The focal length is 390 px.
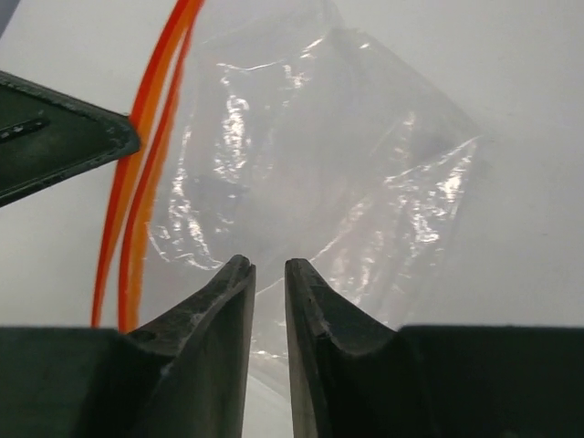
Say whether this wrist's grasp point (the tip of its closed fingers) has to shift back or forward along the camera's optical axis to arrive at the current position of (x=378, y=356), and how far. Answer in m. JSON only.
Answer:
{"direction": "back", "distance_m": 0.107}

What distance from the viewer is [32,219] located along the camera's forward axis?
0.406 metres

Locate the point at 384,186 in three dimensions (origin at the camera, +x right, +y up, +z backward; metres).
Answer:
(0.076, 0.027, -0.330)

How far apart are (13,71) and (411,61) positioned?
0.449 m

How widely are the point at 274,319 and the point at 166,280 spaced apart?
10.9 cm

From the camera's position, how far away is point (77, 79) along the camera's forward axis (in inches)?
16.72

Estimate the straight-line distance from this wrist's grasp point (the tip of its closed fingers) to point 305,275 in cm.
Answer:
3.0

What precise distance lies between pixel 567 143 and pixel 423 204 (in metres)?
0.114

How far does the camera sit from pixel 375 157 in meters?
0.336

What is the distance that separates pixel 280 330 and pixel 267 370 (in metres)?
0.034

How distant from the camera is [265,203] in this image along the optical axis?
351 mm

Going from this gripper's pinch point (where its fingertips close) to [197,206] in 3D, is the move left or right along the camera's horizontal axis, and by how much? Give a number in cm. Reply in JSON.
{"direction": "left", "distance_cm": 7.9}

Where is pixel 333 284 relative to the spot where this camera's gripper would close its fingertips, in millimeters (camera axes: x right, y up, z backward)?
(43, -36, -177)

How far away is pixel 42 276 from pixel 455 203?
400mm

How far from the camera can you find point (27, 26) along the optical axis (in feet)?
1.497

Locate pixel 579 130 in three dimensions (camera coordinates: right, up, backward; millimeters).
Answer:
(219, 67, -306)

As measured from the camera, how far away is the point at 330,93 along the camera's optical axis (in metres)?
0.355

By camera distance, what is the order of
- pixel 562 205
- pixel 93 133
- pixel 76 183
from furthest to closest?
pixel 76 183 > pixel 562 205 > pixel 93 133

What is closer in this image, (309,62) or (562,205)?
(562,205)

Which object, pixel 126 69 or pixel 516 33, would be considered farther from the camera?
pixel 126 69

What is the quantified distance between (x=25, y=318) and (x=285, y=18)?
1.306 feet

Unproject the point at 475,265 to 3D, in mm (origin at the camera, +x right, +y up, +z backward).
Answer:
(140, -35, -305)

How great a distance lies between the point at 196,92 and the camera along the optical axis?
386 mm

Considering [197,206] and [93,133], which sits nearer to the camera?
[93,133]

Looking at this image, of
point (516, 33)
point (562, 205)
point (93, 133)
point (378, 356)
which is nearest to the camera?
point (378, 356)

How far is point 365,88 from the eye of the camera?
1.144ft

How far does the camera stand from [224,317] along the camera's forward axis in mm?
93
